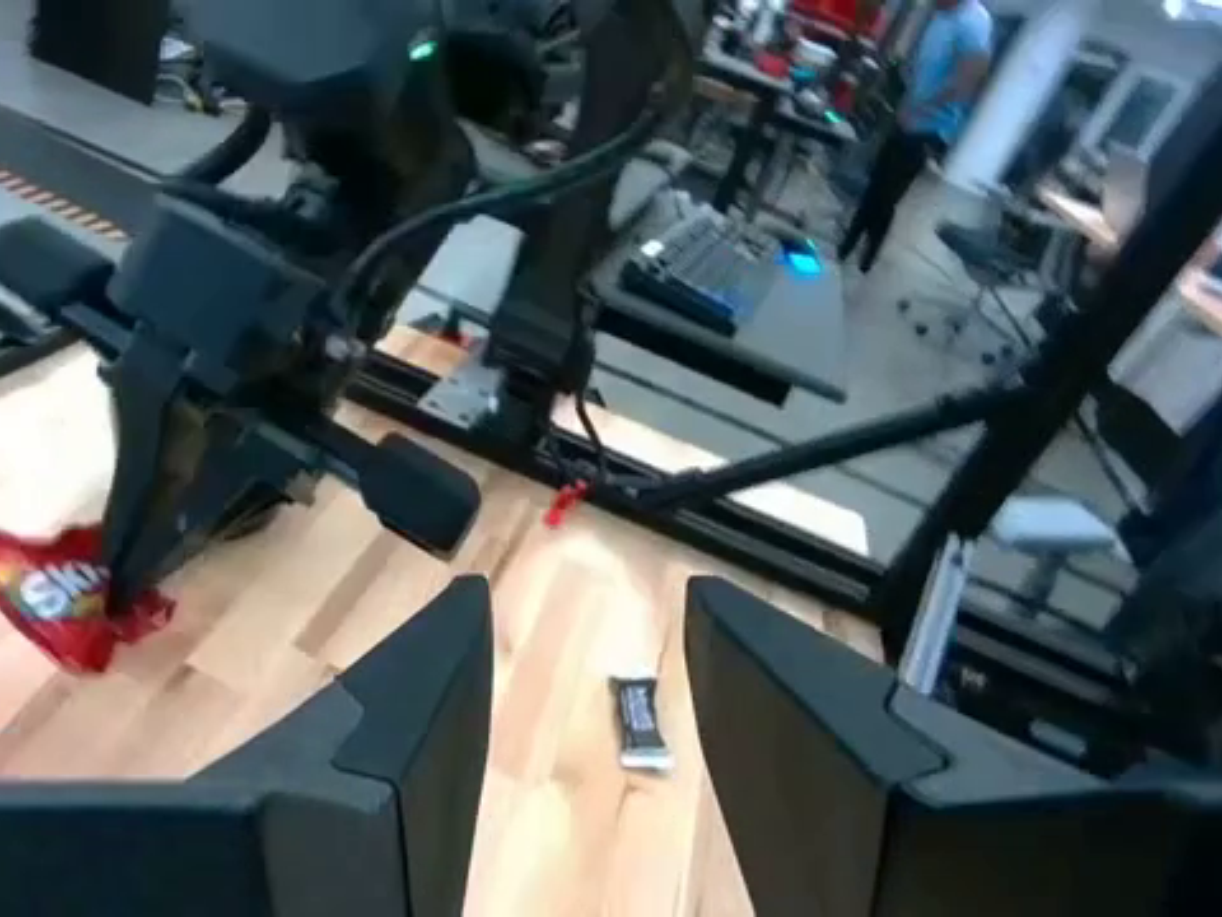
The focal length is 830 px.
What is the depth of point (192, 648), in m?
0.482
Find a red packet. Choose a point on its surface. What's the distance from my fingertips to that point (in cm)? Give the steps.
Where the fingertips would meet: pixel (592, 611), depth ≈ 11.0 cm
Red packet: pixel (42, 582), depth ≈ 26.4 cm
Ahead = object depth - fingertip depth = 26.4 - 11.0 = 15.4 cm
Right of the fingertips ≈ -16.3 cm
Down from the fingertips ≈ 1.8 cm
Total distance = √(ahead² + right² + down²) = √(15.4² + (-16.3)² + 1.8²) = 22.5 cm
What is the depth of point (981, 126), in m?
4.789
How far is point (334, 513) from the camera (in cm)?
61.8
